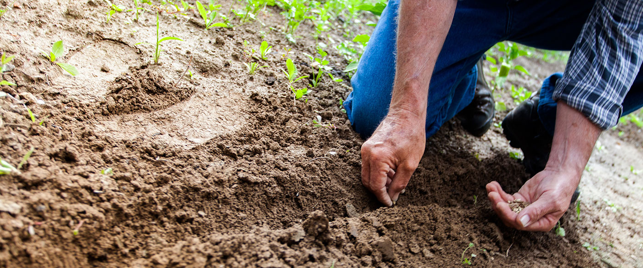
> Does the young plant sprout @ (159, 41) fall at a range of less than 46 cm from the camera?
nope
> Find the depth of the point at (598, 25).
I'd say 79.0 cm.
> depth of the black boot @ (530, 136)
Estimated at 99.5 cm.
